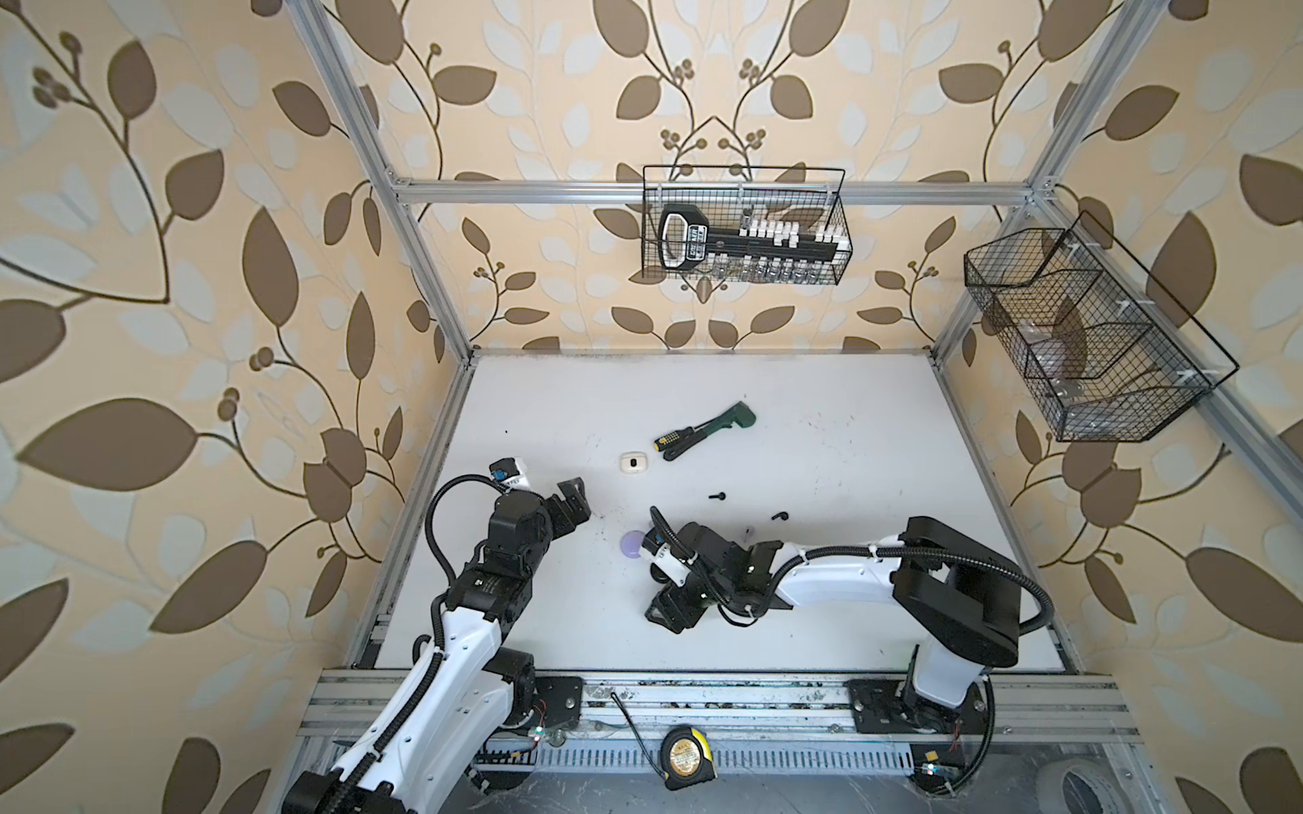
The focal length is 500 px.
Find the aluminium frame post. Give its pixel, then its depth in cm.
(1106, 75), 76.9 cm
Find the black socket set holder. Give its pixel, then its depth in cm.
(686, 237), 84.8 cm
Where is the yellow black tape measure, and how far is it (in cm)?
(687, 758), 68.2 cm
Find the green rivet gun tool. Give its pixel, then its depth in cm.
(671, 443), 103.2 cm
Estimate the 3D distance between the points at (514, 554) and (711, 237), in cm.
58.2
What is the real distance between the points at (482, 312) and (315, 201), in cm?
42.7
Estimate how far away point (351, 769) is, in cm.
42.1
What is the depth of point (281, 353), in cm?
70.1
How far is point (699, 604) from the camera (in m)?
0.73
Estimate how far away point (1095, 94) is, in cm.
79.0
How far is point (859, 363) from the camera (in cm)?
121.0
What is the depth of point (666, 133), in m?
0.87
